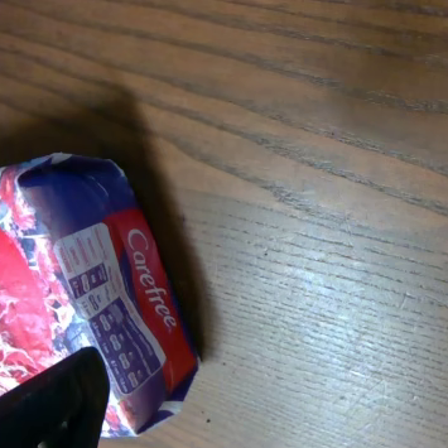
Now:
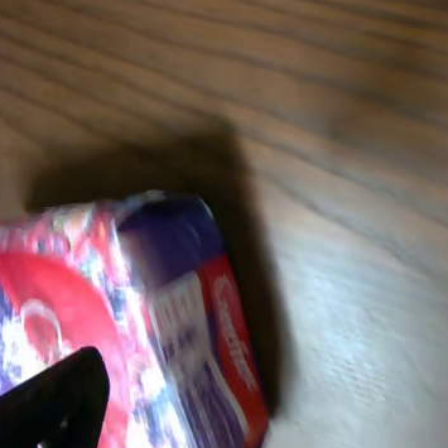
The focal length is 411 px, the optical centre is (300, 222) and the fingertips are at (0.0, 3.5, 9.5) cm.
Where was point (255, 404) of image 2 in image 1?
[174, 340]
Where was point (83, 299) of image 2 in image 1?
[0, 248]
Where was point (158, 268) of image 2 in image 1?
[63, 217]
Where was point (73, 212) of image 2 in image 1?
out of view
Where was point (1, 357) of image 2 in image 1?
out of view
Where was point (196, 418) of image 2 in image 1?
[109, 347]
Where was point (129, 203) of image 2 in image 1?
[33, 162]
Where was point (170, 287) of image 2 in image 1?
[77, 234]
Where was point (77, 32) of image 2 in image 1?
out of view
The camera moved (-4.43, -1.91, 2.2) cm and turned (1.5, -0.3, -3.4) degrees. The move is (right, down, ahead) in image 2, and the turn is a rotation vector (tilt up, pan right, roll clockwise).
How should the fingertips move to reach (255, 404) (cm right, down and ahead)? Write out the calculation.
In image 1: (174, 340)
Lens distortion: small
With the camera's turn undone = (174, 340) rotated by (-1.5, 0.3, 3.4) degrees = (168, 344)
Parallax in x = 168 - 255 = -87 px
Pixels from centre = 168 - 300 = -132 px
Depth = (focal length * move right - pixels from centre * move ahead) / parallax = (411 * (-4.43) - (-132) * 2.2) / (-87) = (-1820.73 - (-290.4)) / (-87) = -1530.33 / (-87) = 17.6 cm
Right of the camera = (x - centre x) * depth / focal length = (255 - 300) * 17.6 / 411 = -1.9 cm
Down from the camera = (y - centre y) * depth / focal length = (404 - 222) * 17.6 / 411 = 7.8 cm
Offset = (right, down, depth) - fingertips = (-1.9, 7.8, 17.6) - (0.0, 3.5, 9.5) = (-1.9, 4.3, 8.1) cm
Between the fingers? no
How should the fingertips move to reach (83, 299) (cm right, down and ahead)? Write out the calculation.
In image 1: (0, 248)
Lens distortion: small
With the camera's turn undone = (0, 248) rotated by (-1.5, 0.3, 3.4) degrees = (2, 241)
Parallax in x = 2 - 83 = -81 px
Pixels from centre = 2 - 300 = -298 px
Depth = (focal length * move right - pixels from centre * move ahead) / parallax = (411 * (-4.43) - (-298) * 2.2) / (-81) = (-1820.73 - (-655.6)) / (-81) = -1165.13 / (-81) = 14.4 cm
Right of the camera = (x - centre x) * depth / focal length = (83 - 300) * 14.4 / 411 = -7.6 cm
Down from the camera = (y - centre y) * depth / focal length = (299 - 222) * 14.4 / 411 = 2.7 cm
Offset = (right, down, depth) - fingertips = (-7.6, 2.7, 14.4) - (0.0, 3.5, 9.5) = (-7.6, -0.8, 4.9) cm
Between the fingers? no
